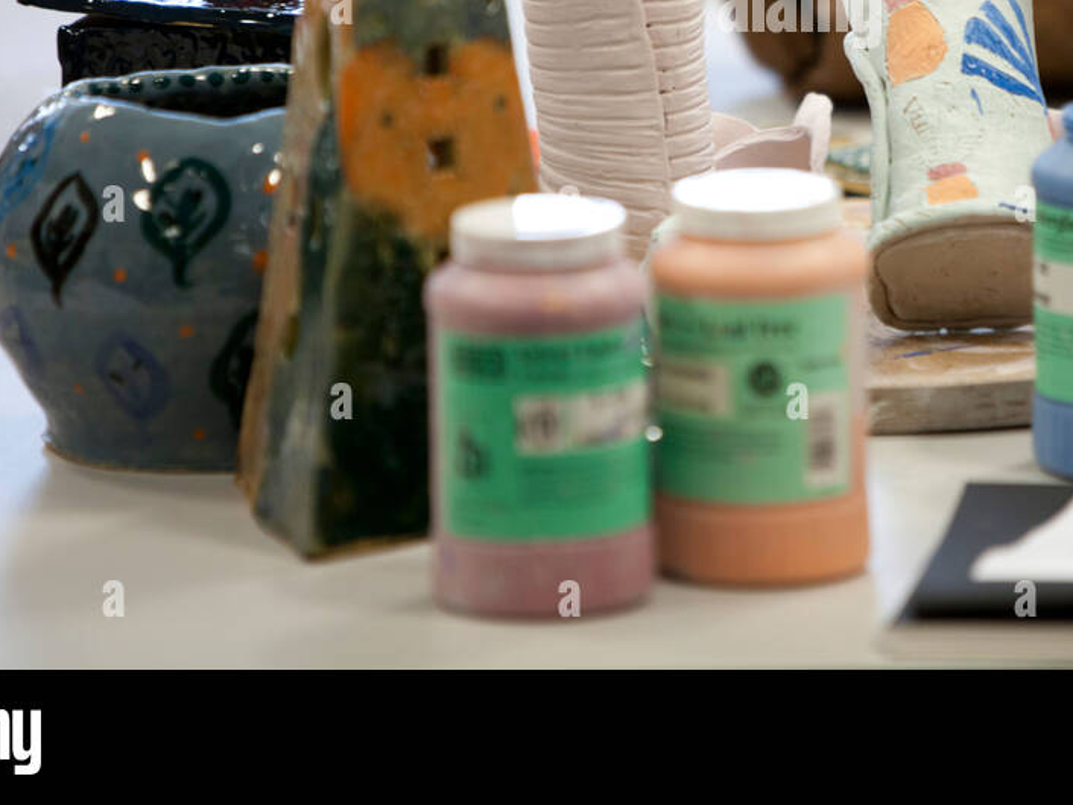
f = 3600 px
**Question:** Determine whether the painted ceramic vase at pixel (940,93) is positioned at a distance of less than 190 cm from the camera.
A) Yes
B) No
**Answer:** A

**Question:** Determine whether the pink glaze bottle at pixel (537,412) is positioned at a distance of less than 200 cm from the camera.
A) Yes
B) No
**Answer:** A

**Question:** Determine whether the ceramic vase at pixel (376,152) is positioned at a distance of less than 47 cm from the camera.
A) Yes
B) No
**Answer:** B

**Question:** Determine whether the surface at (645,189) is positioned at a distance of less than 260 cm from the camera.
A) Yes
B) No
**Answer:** A

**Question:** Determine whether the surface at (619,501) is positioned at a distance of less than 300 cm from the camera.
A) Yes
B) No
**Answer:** A

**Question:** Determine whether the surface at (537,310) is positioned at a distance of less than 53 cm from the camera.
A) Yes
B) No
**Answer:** B

